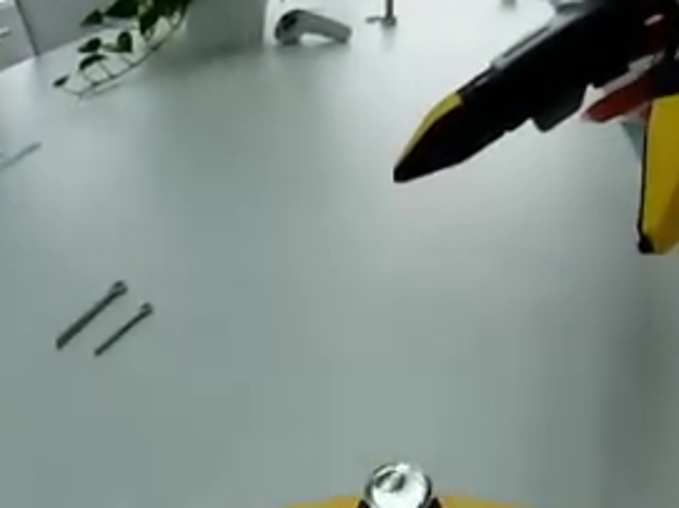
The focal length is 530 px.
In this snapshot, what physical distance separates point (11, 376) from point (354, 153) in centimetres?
28.8

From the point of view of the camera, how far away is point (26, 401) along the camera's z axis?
200 mm

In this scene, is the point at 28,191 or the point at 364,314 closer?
the point at 364,314

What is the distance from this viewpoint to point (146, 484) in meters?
0.168

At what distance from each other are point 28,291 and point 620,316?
32.0 centimetres

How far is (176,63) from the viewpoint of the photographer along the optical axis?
0.755 m

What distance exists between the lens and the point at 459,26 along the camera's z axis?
3.138ft

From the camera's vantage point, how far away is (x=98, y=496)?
0.163 meters

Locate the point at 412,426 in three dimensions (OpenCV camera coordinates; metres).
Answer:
(0.026, 0.064, 0.188)

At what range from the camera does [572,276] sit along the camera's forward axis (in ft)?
0.853

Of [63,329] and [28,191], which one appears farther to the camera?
[28,191]

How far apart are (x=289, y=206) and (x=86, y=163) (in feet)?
0.716

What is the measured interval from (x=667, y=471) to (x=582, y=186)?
239 mm

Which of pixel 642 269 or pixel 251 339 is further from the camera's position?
pixel 642 269

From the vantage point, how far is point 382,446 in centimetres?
18.1

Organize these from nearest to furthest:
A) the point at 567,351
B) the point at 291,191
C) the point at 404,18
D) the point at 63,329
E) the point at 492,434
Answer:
the point at 492,434 → the point at 567,351 → the point at 63,329 → the point at 291,191 → the point at 404,18

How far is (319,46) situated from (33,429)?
0.727 m

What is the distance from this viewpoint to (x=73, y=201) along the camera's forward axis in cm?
36.4

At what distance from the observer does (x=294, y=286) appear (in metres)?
0.263

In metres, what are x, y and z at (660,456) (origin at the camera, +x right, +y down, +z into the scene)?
(0.119, 0.077, 0.161)

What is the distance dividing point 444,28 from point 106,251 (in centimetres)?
84.1

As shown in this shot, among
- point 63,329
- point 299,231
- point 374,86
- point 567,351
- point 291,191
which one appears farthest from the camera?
point 374,86

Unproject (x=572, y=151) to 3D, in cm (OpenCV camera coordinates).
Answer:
(19.3, -8.7, 40.5)
